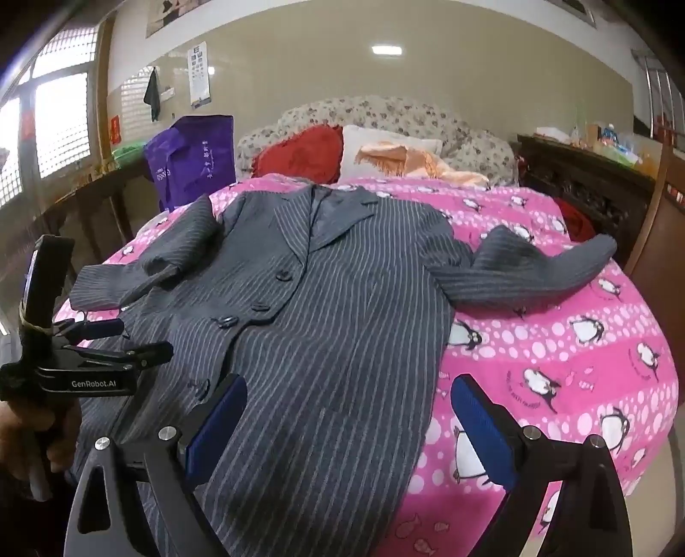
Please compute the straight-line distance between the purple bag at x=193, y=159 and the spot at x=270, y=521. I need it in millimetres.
~951 mm
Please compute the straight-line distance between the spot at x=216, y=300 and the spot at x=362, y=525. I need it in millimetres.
~291 mm
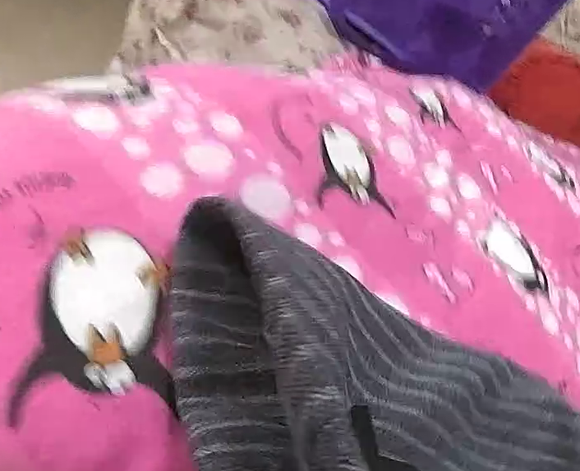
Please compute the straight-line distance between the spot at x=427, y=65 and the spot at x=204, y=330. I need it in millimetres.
~479 mm
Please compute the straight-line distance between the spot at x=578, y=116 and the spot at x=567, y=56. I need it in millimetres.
~121 mm
